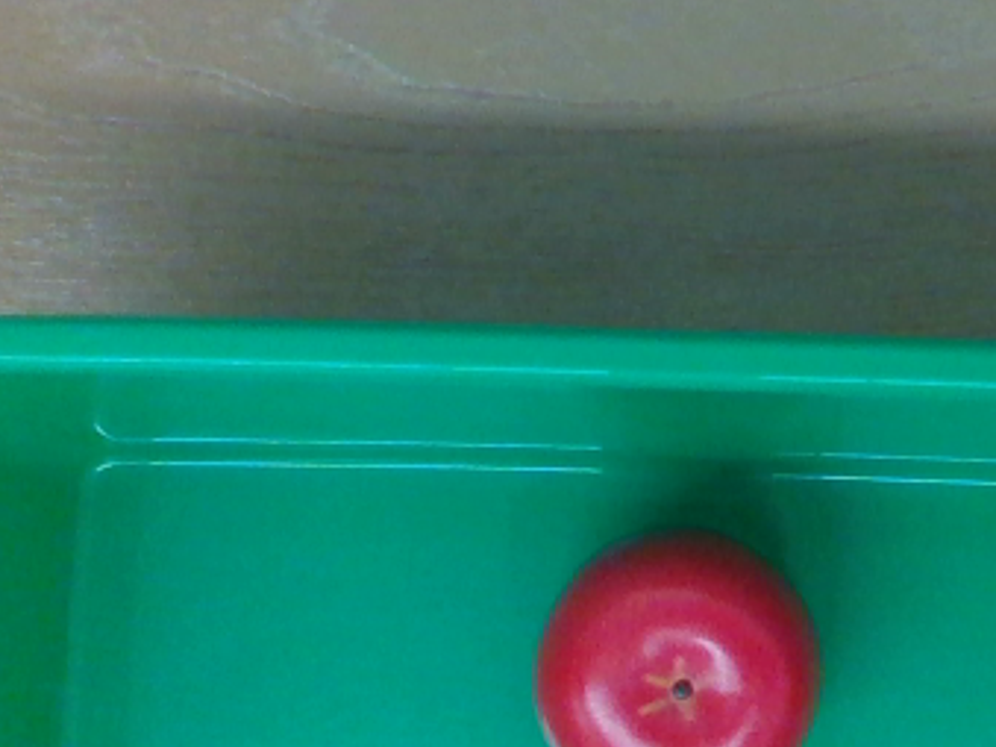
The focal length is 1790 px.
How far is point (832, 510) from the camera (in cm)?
52.2
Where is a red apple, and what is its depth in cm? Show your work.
Position in the image: (680, 657)
Opposite edges: (539, 676), (815, 676)
Apparent size = 815 - 539 = 276 px
True size ≈ 7.0 cm
Depth = focal length * true size / apparent size = 1790 * 7.0 / 276 = 45.4 cm
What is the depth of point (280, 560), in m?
0.520
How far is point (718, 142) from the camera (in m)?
0.533
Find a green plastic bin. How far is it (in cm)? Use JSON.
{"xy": [157, 613], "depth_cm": 51.8}
